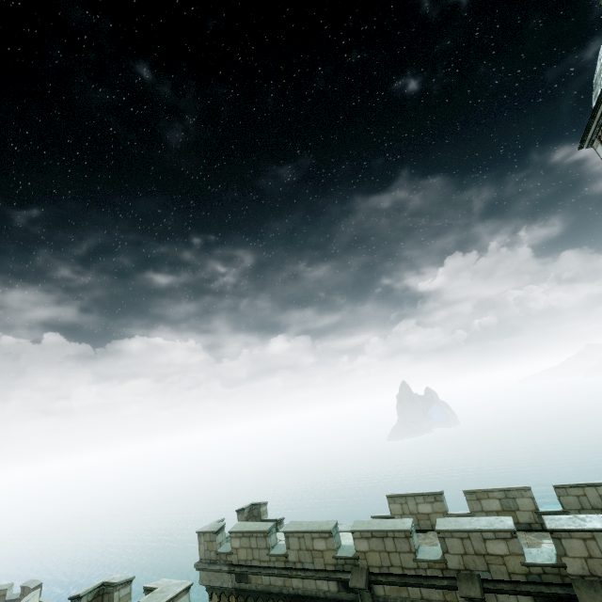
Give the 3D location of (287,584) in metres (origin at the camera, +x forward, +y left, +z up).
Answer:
(11.69, 0.53, -11.01)

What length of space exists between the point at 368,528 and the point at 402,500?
11.1 feet

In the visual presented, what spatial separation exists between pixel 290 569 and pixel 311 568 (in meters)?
0.92

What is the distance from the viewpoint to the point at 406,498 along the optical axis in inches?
520

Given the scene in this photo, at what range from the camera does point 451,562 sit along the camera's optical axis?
9.28 m

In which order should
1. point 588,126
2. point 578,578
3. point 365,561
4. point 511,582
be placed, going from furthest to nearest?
point 588,126
point 365,561
point 511,582
point 578,578

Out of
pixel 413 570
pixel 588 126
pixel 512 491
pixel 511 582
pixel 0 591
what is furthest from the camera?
pixel 0 591

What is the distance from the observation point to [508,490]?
37.9 feet

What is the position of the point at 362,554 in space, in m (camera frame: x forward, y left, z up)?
(10.57, -2.16, -8.90)

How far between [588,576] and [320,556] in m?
7.95

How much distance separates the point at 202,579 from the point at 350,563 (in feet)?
25.2

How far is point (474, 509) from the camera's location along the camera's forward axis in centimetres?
1193

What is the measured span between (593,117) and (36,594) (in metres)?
47.9

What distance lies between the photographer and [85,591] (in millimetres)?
9211

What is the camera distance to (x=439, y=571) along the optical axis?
9359 millimetres

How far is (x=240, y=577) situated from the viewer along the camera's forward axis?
12.8m

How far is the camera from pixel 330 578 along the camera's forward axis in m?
10.9

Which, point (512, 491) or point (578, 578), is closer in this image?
point (578, 578)

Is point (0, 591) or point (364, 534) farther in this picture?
point (0, 591)

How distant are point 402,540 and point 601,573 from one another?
5.01 meters

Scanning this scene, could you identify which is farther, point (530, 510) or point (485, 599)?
point (530, 510)

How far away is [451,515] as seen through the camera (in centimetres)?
1225

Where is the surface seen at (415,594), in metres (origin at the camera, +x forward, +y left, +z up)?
(9.55, -3.63, -9.33)
